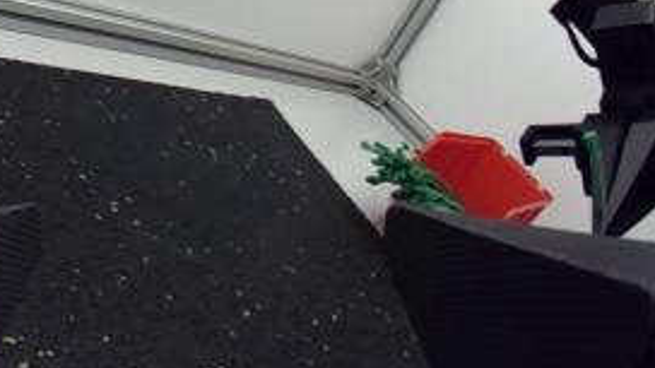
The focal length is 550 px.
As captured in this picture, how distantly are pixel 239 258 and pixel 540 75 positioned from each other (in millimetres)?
670

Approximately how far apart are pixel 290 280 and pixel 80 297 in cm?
19.5

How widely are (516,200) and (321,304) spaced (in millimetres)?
442

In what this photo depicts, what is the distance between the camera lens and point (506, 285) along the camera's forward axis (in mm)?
83

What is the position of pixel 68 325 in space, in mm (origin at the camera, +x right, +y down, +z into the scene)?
(-151, 93, 300)

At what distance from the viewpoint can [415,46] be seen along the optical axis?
1.040 metres

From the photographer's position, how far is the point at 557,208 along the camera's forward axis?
2.902ft

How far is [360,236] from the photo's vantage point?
606 mm

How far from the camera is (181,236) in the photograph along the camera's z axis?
43.0 cm

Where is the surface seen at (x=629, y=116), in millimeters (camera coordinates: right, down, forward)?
(186, -30, 295)

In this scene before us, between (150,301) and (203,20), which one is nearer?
(150,301)

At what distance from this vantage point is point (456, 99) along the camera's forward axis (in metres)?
0.996

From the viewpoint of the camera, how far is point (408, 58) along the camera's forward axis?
1053mm

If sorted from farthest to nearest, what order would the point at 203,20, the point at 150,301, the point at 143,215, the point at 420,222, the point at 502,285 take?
the point at 203,20 > the point at 143,215 > the point at 150,301 > the point at 420,222 > the point at 502,285

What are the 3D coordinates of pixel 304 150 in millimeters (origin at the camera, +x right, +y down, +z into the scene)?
(-29, -43, 691)

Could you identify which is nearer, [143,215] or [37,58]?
[143,215]

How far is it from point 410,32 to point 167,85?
0.567 metres

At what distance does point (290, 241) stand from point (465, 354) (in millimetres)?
428

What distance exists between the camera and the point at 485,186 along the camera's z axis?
32.47 inches

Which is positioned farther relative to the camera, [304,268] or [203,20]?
[203,20]

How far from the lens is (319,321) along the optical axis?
1.488 feet

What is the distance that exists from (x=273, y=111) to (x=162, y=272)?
378 mm

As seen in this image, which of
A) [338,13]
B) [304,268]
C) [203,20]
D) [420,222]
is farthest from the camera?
[338,13]
